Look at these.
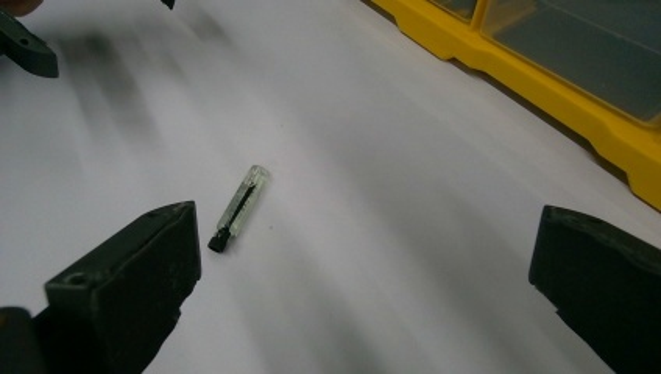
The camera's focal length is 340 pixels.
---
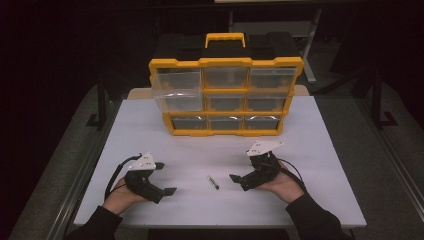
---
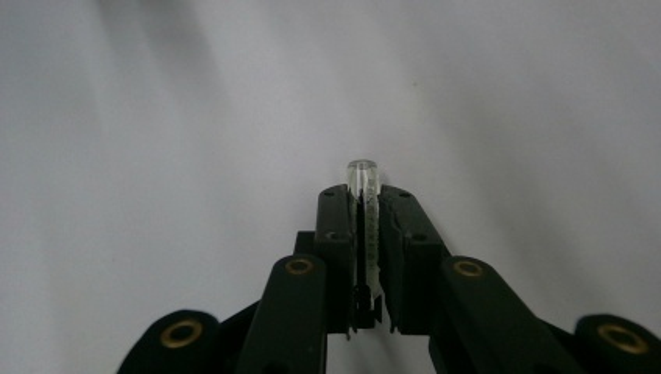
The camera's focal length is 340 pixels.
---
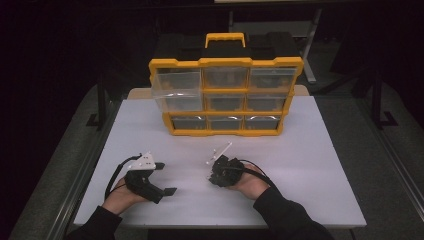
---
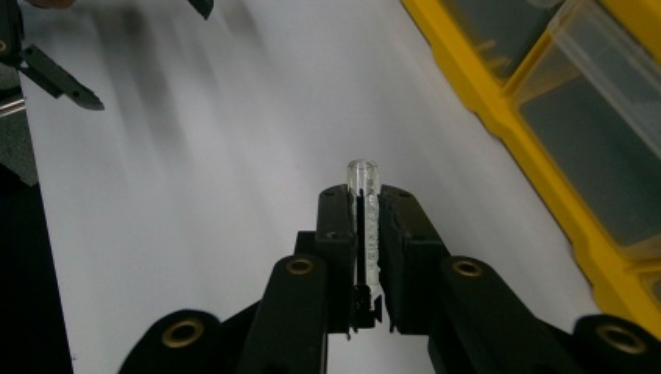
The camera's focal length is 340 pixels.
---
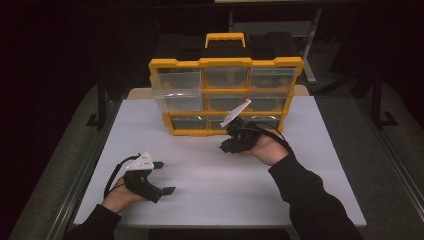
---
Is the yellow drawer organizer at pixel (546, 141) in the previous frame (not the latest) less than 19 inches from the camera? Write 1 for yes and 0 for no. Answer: 1
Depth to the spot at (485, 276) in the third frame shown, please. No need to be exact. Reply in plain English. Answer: That's 3 inches.
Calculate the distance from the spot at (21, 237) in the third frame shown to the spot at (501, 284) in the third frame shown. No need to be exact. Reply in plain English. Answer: It comes to 6 inches.
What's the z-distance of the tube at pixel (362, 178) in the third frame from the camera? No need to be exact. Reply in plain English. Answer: 4 inches or so.
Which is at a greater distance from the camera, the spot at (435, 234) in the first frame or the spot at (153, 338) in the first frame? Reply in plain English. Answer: Probably the spot at (435, 234) in the first frame.
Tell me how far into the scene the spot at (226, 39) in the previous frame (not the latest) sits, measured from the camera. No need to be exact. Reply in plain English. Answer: It's 11 inches away.
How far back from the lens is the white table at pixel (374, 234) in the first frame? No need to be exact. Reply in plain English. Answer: It's roughly 7 inches from the lens.
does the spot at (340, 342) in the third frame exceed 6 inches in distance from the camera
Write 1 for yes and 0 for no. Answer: 0
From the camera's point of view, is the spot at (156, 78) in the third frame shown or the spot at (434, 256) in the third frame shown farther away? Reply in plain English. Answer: The spot at (156, 78) in the third frame shown, I'd say.
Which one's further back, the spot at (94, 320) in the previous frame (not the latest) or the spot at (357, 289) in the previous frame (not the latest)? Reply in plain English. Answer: The spot at (94, 320) in the previous frame (not the latest).
